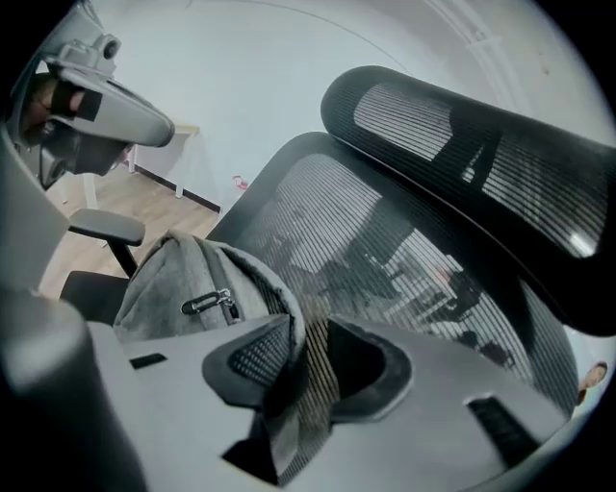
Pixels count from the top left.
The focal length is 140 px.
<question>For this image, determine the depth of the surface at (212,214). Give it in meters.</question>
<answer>Roughly 1.256 meters.</answer>
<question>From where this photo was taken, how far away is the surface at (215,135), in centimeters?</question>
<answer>Approximately 93.1 centimeters.</answer>
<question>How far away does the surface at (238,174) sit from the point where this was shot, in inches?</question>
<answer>About 44.8 inches from the camera.</answer>
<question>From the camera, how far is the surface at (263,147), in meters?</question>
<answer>Looks like 1.024 meters.</answer>
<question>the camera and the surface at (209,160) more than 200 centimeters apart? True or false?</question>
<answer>False.</answer>
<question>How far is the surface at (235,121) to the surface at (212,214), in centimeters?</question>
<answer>Roughly 86.8 centimeters.</answer>
